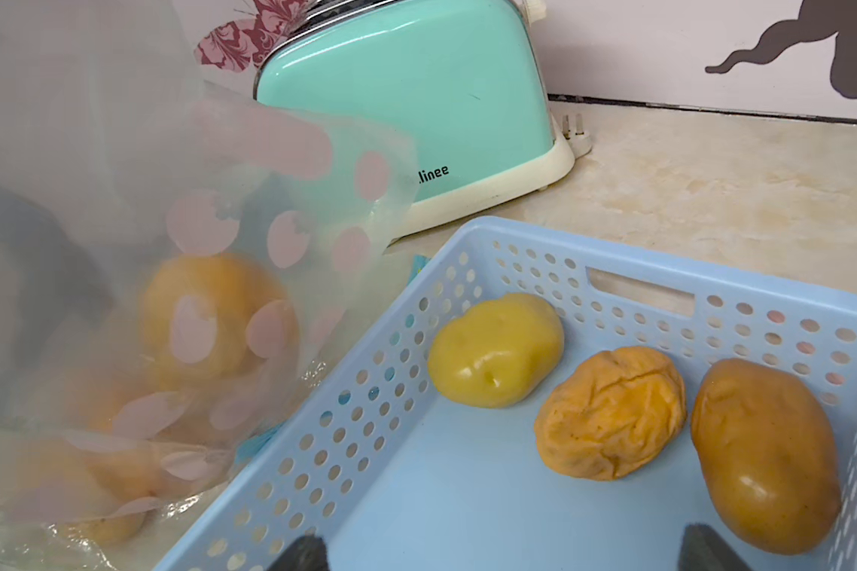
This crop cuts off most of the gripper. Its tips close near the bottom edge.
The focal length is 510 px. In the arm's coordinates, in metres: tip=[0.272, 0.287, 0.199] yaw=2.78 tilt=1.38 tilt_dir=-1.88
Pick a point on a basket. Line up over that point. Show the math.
Basket: at (816, 307)
Where the gripper would land: below the picture
Gap right in the picture ~ 0.125 m
Gap up in the picture ~ 0.137 m
Picture right, in the arm's axes = (cos(yaw), sin(yaw)) = (cos(2.78), sin(2.78)) = (-0.935, 0.354)
Picture up, in the arm's axes = (-sin(yaw), cos(yaw)) = (-0.354, -0.935)
Move = gap right * picture right + gap up * picture up = 0.125 * (-0.935, 0.354) + 0.137 * (-0.354, -0.935) = (-0.165, -0.084) m
Target = tip + move = (0.272, 0.287) + (-0.165, -0.084) = (0.107, 0.203) m
Length of the move = sqrt((-0.165)**2 + (-0.084)**2) = 0.185 m
Lined up before moving (within 0.02 m)? 0.185 >= 0.02, so no
